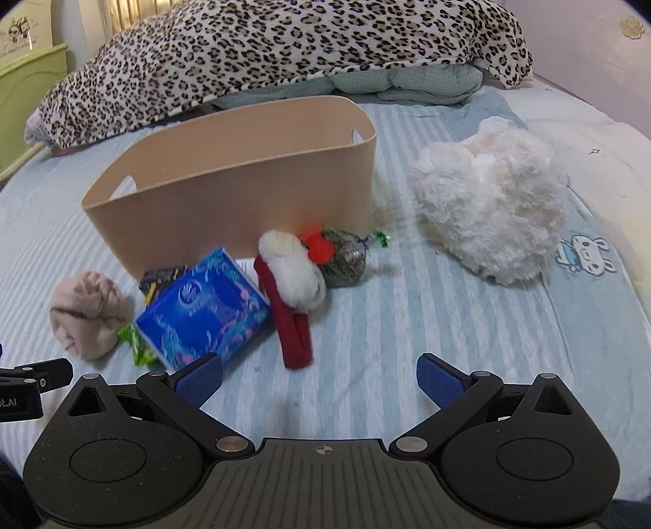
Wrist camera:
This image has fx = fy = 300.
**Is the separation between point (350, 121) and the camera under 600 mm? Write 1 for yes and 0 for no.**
1

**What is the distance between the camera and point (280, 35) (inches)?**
About 19.3 in.

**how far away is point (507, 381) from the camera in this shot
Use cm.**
20.6 cm, roughly.

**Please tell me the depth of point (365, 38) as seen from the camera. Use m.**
Maybe 0.495 m.

